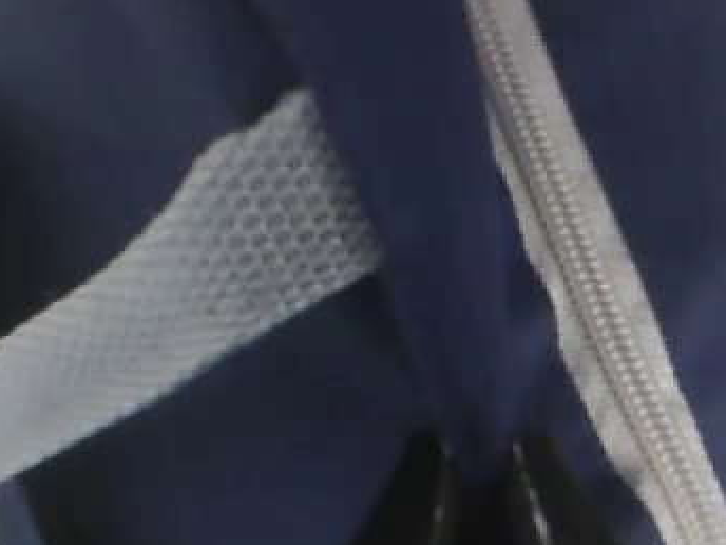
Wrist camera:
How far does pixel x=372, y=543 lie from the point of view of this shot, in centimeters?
Approx. 9.2 centimeters
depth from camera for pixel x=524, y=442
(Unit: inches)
Approx. 4.4 inches
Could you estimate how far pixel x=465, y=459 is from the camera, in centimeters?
Approx. 10.7 centimeters
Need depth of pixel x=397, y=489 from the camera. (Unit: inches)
Approx. 4.0 inches
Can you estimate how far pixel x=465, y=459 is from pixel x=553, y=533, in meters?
Approx. 0.018 meters
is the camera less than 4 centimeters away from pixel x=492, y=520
No
